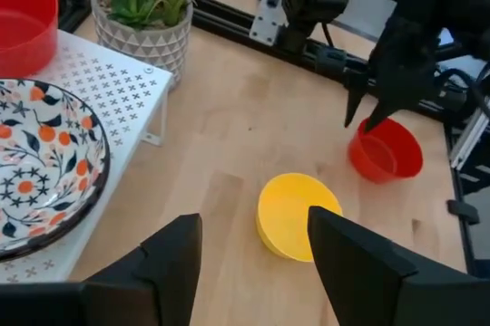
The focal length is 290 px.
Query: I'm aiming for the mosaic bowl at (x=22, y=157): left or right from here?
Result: The answer is left.
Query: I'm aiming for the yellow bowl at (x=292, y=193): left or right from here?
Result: The answer is right.
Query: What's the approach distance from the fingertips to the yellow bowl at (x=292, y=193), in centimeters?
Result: 29.2 cm along the approach axis.
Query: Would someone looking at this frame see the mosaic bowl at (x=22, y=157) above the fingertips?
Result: Yes.
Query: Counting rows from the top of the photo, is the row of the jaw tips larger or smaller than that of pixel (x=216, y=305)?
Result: The row number is smaller for the jaw tips.
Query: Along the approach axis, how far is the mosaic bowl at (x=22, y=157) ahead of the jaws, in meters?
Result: Approximately 0.109 m.
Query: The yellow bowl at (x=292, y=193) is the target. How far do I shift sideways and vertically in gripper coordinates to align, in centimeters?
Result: Shift 8.6 cm right and 12.7 cm down.
